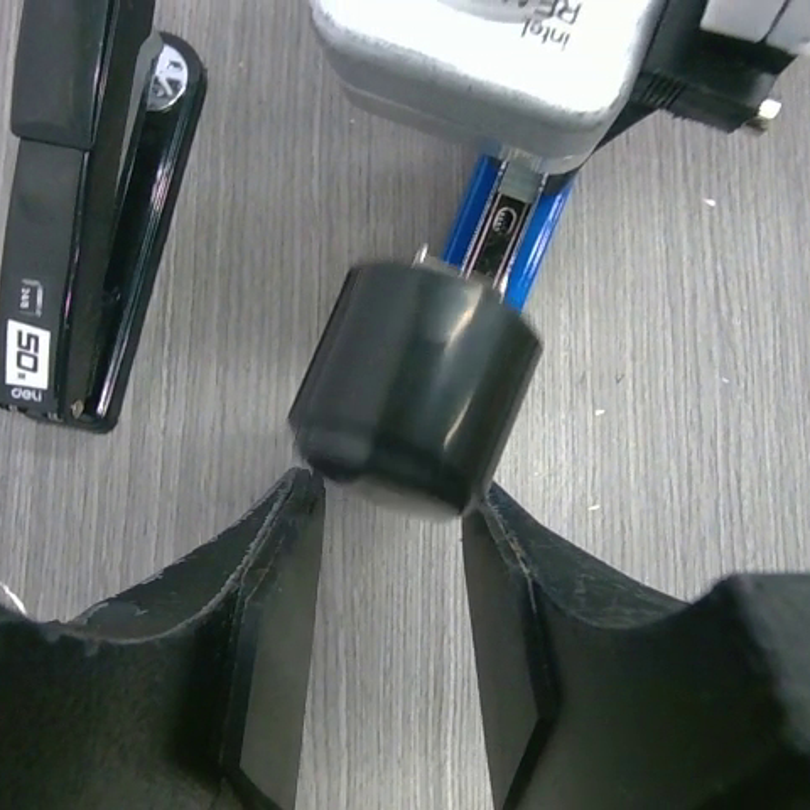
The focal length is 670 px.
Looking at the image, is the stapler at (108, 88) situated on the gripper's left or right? left
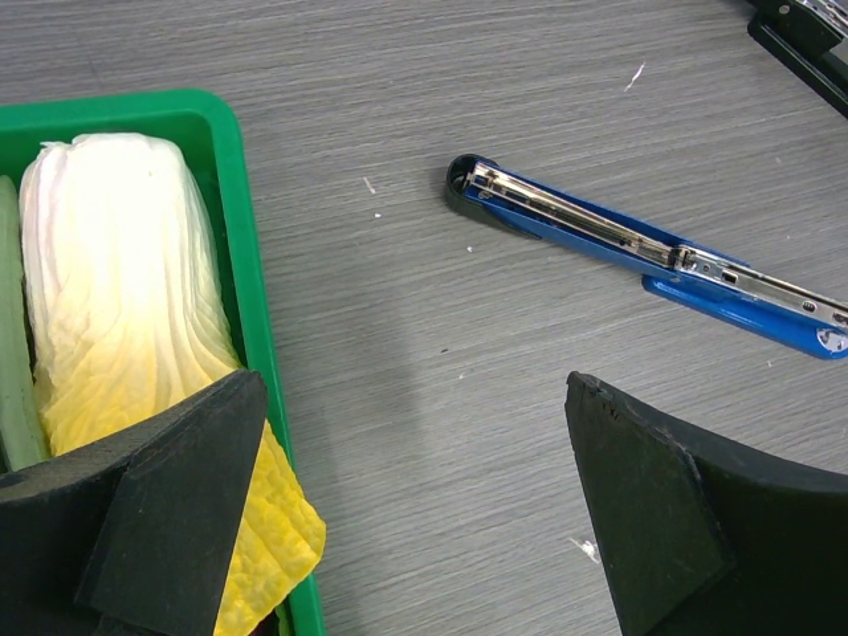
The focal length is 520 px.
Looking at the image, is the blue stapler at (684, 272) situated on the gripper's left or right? right
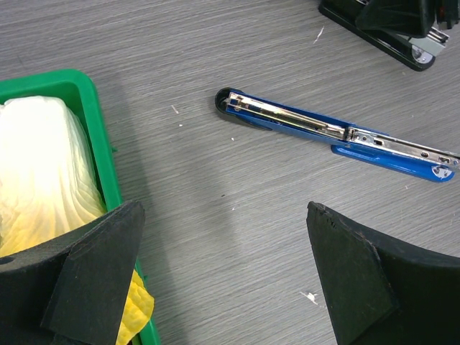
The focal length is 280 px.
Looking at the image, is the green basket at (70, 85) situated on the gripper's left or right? left
